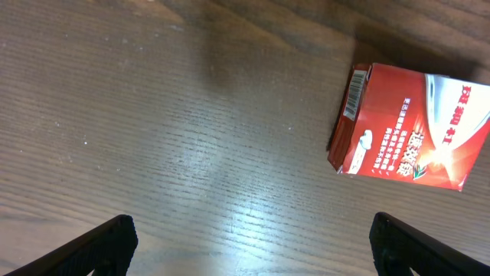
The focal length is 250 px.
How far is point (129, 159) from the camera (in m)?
0.197
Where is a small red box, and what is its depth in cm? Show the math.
Position in the image: (412, 129)
Opposite edges: (401, 180), (422, 74)
Size in the image = √((422 − 401)² + (180 − 74)²) = 108 px
True size ≈ 6.7 cm
Depth = focal length × true size / size in the image = 250 × 6.7 / 108 = 15.5 cm
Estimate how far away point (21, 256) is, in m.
0.228
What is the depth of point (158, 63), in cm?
17.4
